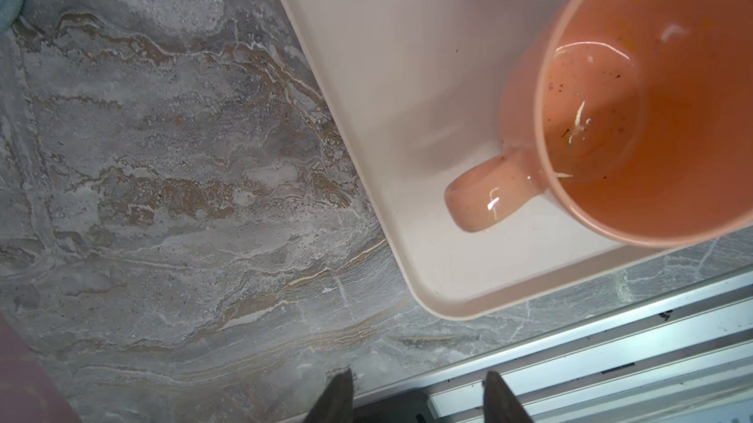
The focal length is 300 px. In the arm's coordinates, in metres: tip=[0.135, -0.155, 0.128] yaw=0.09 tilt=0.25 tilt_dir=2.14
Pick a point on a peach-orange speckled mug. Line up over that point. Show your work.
Peach-orange speckled mug: at (621, 142)
Spot straight below the gripper: (434, 251)
Error right in the picture ≈ 0.107 m
Error up in the picture ≈ 0.070 m
Picture right, in the arm's axes = (cos(yaw), sin(yaw)) = (cos(0.09), sin(0.09)) = (0.996, 0.090)
Picture up, in the arm's axes = (-sin(yaw), cos(yaw)) = (-0.090, 0.996)
Move = error right × picture right + error up × picture up = 0.107 × (0.996, 0.090) + 0.070 × (-0.090, 0.996) = (0.100, 0.079) m
Goal = tip + move = (0.135, -0.155) + (0.100, 0.079) = (0.235, -0.076) m
Distance to move = √(0.100² + 0.079²) = 0.127 m
Lined up already (within 0.02 m)? 0.127 ≥ 0.02, so no
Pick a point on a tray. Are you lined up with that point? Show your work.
Tray: at (416, 29)
Spot straight below the gripper: (434, 251)
Error right in the picture ≈ -0.012 m
Error up in the picture ≈ 0.131 m
Picture right, in the arm's axes = (cos(yaw), sin(yaw)) = (cos(0.09), sin(0.09)) = (0.996, 0.090)
Picture up, in the arm's axes = (-sin(yaw), cos(yaw)) = (-0.090, 0.996)
Move = error right × picture right + error up × picture up = -0.012 × (0.996, 0.090) + 0.131 × (-0.090, 0.996) = (-0.024, 0.129) m
Goal = tip + move = (0.135, -0.155) + (-0.024, 0.129) = (0.111, -0.026) m
Distance to move = √((-0.024)² + 0.129²) = 0.131 m
Lined up (within 0.02 m)? 0.131 ≥ 0.02, so no
